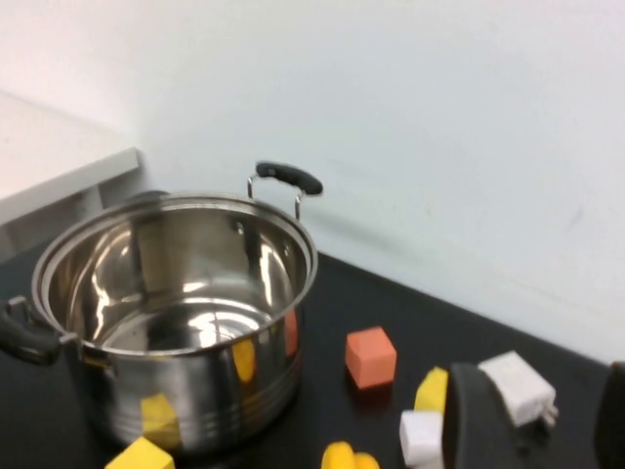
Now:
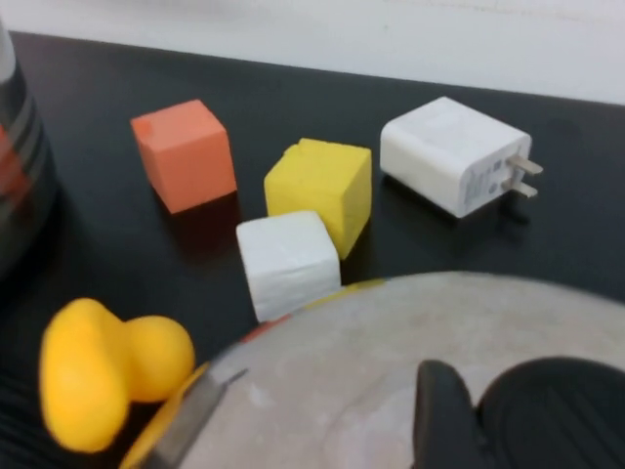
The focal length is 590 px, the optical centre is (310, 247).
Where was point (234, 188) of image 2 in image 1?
[392, 379]
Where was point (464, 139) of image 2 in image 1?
[521, 385]
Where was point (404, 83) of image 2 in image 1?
[492, 320]
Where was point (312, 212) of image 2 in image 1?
[439, 414]
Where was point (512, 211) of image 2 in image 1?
[541, 428]
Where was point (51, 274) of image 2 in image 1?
[301, 412]
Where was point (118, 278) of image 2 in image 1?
[334, 422]
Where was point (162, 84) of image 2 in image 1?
[347, 290]
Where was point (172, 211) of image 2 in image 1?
[359, 387]
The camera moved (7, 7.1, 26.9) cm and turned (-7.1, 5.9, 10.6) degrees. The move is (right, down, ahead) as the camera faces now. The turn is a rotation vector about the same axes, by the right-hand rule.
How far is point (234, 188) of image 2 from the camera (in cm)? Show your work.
Match in image 1: (392, 379)
Lens distortion: small
Corrected for the turn = (392, 379) rotated by (7.1, -5.9, -10.6) degrees = (346, 292)
Shift in x = 346 - 234 = 112 px
Pixels from centre = 346 - 310 = 36 px
Depth = (focal length * move right - pixels from centre * move ahead) / shift = (590 * 7 - 36 * 26.9) / 112 = (4130 - 968.4) / 112 = 3161.6 / 112 = 28.2 cm
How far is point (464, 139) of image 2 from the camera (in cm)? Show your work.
Match in image 1: (521, 385)
Lens distortion: small
Corrected for the turn = (521, 385) rotated by (7.1, -5.9, -10.6) degrees = (466, 273)
Shift in y = 273 - 139 = 134 px
Pixels from centre = 273 - 247 = 26 px
Depth = (focal length * move down - pixels from centre * move ahead) / shift = (590 * 7.1 - 26 * 26.9) / 134 = (4189 - 699.4) / 134 = 3489.6 / 134 = 26.0 cm
